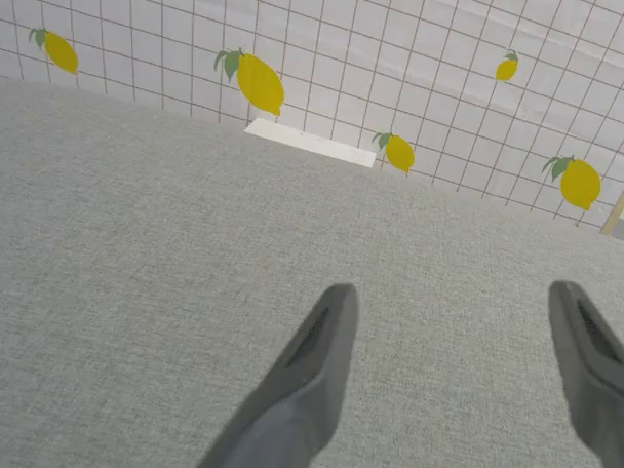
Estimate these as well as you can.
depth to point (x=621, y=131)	30.5 in.
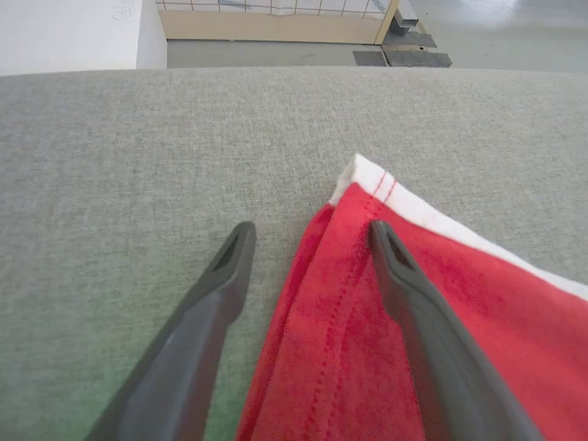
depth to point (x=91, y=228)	4.2 in.
